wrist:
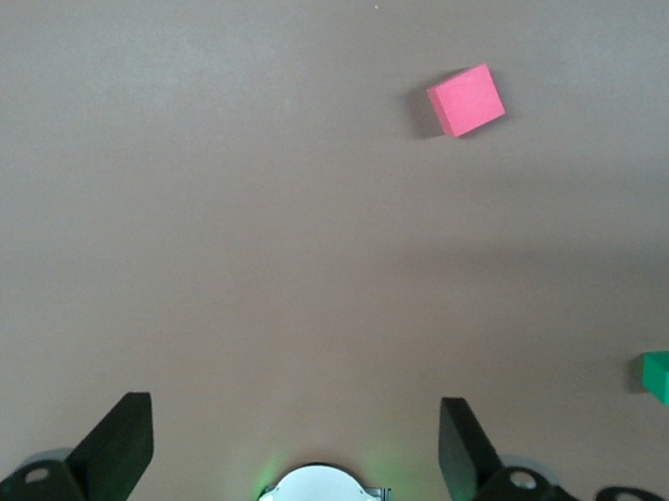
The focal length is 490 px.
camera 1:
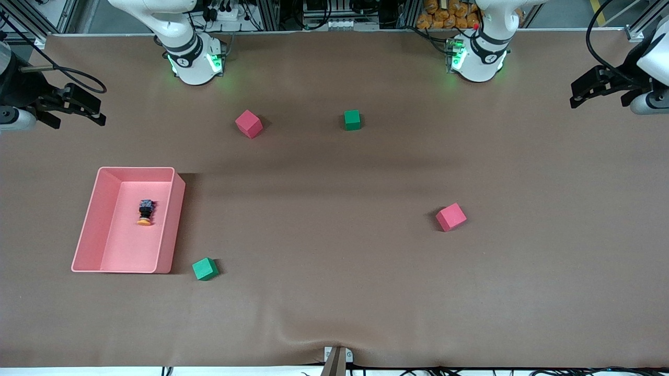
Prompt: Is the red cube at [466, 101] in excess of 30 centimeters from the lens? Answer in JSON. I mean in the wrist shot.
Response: {"result": true}

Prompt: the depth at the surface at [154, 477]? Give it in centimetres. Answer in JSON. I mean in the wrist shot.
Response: {"result_cm": 75.7}

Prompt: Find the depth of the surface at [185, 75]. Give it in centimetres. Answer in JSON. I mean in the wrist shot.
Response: {"result_cm": 59.0}

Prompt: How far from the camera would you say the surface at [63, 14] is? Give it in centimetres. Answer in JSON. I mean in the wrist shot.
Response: {"result_cm": 57.4}

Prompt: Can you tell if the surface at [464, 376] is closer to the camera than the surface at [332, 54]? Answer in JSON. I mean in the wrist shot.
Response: {"result": false}

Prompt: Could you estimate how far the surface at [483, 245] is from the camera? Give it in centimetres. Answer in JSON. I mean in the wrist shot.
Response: {"result_cm": 63.6}

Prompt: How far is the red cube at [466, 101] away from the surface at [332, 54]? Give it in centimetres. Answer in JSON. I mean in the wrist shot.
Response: {"result_cm": 16.9}

